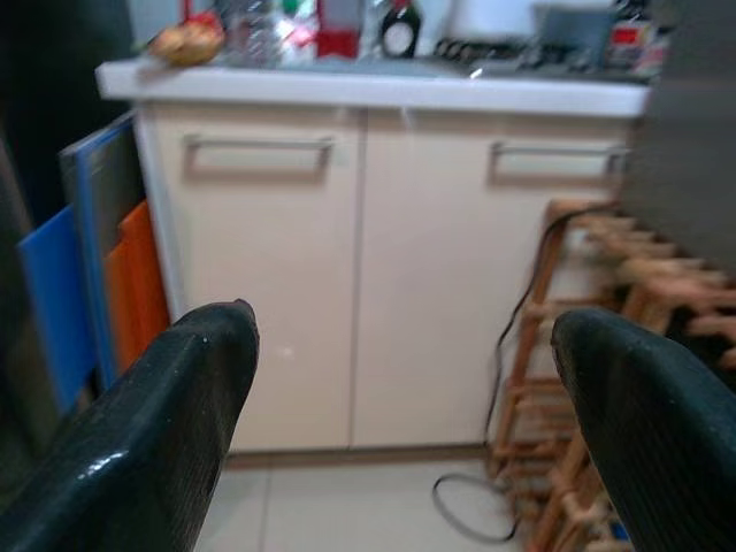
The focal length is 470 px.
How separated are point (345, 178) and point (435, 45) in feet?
1.88

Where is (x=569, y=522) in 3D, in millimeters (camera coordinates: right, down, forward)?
(301, 371, 703)

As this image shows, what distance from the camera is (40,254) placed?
51.6 centimetres

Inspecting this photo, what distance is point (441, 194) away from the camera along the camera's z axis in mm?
698

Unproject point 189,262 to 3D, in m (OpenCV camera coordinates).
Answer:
(-0.273, -0.022, 0.702)

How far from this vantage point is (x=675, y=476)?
0.06 m

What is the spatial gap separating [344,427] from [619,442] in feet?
2.89

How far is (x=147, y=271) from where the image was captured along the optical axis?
27.15 inches

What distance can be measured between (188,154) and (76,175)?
0.14m

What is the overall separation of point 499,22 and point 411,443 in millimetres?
843

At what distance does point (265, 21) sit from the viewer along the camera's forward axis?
1.942 feet

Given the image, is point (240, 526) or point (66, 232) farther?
point (240, 526)

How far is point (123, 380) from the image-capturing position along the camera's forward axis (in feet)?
0.22

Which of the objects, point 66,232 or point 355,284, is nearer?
point 66,232

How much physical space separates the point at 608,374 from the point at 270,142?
2.000 ft

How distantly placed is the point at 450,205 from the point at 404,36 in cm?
47.9

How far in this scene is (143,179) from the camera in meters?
0.69

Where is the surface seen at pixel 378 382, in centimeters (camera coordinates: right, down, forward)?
(1.5, 19.4, 86.3)

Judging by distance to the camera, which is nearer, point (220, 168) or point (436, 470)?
point (220, 168)

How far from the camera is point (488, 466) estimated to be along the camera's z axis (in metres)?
1.01

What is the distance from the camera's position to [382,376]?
85.8cm
